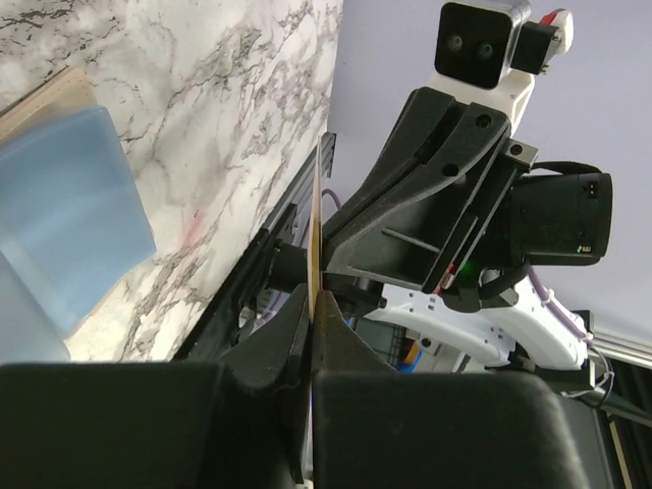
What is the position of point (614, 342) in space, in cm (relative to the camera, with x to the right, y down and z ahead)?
(59.2, 19.3, 81.6)

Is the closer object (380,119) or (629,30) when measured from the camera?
(629,30)

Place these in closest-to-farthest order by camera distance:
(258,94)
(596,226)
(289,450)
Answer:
1. (289,450)
2. (596,226)
3. (258,94)

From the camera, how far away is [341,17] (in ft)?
1.909

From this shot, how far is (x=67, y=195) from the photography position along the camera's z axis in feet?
0.508

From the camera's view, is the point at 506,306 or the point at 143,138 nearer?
the point at 143,138

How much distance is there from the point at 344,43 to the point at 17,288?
0.581 m

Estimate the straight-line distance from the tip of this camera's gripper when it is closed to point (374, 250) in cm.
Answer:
5.0

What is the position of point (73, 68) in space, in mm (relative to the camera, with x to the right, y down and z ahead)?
(-100, -71, 155)

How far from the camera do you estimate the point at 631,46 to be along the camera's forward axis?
1.688ft

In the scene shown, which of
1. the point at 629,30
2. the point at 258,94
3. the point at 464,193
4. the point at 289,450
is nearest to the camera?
the point at 289,450

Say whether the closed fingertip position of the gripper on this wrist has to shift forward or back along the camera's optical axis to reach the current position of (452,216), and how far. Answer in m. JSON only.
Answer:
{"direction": "forward", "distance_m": 0.061}

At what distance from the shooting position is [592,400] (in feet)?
1.519

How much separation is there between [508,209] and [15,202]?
0.884 feet

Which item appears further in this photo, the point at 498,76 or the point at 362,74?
the point at 362,74

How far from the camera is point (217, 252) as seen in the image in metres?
0.357

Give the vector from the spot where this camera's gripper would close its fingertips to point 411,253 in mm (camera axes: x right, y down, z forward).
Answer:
(50, -17, 62)

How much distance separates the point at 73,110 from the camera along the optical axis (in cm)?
15.8

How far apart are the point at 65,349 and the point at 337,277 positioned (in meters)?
0.315

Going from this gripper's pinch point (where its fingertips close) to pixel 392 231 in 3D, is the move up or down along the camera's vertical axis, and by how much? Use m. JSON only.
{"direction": "up", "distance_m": 0.027}

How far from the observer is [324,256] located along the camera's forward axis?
16.1 cm

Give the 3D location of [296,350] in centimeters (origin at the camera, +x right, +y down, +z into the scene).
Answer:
(-0.7, 2.2, 8.6)

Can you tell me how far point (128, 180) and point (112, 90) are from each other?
4.2 centimetres

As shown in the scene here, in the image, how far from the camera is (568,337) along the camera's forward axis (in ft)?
1.387

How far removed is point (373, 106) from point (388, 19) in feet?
0.430

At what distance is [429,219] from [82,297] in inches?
6.90

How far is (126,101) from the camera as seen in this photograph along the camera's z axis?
0.629 feet
